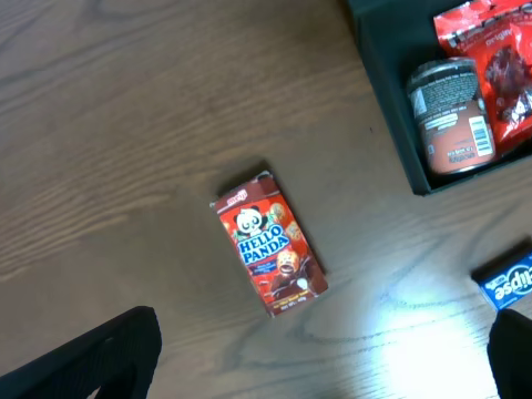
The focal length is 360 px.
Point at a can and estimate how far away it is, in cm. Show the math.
Pixel: (442, 84)
Edges: (437, 61), (464, 171)
Size in the image = sqrt((464 - 437)^2 + (171 - 61)^2) = 113 px
Actual size ≈ 10.6 cm
Distance from the camera = focal length * actual size / size in the image = 360 * 10.6 / 113 = 33.8 cm
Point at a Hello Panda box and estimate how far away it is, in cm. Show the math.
Pixel: (259, 223)
Edges: (239, 186), (301, 301)
Size in the image = sqrt((301 - 239)^2 + (301 - 186)^2) = 131 px
Actual size ≈ 14.1 cm
Distance from the camera = focal length * actual size / size in the image = 360 * 14.1 / 131 = 38.7 cm
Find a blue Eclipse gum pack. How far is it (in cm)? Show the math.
Pixel: (529, 273)
Edges: (509, 263), (527, 292)
Size in the image = sqrt((527 - 509)^2 + (292 - 263)^2) = 34 px
Actual size ≈ 3.6 cm
Distance from the camera = focal length * actual size / size in the image = 360 * 3.6 / 34 = 38.1 cm
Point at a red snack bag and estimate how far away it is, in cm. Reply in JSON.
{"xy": [491, 31], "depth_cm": 35.5}
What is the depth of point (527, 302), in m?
0.40
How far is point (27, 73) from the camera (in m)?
0.47
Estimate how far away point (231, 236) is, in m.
0.40
